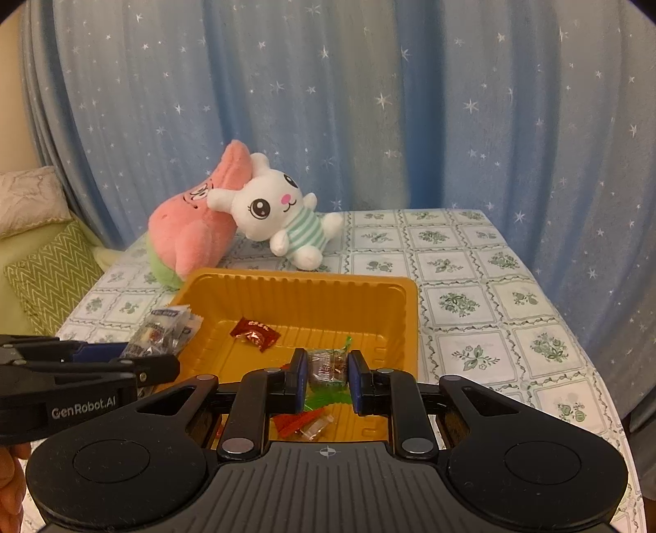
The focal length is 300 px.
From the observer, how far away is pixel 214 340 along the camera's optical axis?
1.172 ft

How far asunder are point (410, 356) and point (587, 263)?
2.142ft

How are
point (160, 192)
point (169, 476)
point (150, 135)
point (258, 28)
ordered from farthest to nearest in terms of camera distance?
point (160, 192) → point (150, 135) → point (258, 28) → point (169, 476)

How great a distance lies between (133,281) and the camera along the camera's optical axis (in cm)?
48.9

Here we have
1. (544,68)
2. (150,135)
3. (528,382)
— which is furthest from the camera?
(150,135)

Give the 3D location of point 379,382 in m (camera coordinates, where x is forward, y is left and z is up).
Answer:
(0.094, -0.017, -0.032)

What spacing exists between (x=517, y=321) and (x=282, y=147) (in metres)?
0.60

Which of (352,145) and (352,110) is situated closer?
(352,110)

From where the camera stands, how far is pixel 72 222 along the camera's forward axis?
3.052ft

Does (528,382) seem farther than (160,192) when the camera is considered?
No

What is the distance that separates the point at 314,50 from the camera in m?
0.51

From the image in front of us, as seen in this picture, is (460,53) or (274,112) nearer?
(460,53)

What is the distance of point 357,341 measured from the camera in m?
0.34

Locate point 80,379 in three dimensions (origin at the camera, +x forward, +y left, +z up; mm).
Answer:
(87, 96, -37)

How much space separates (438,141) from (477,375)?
493 mm

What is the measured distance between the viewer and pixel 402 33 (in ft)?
1.41

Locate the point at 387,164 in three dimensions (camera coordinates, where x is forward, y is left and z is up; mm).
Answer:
(543, -114, 226)

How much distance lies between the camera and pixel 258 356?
0.34m

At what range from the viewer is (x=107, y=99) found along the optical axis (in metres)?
0.70

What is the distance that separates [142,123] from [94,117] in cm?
34.6

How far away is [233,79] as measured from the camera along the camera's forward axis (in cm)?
62.7

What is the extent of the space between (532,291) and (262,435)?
0.43m

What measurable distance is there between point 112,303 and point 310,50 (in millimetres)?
631
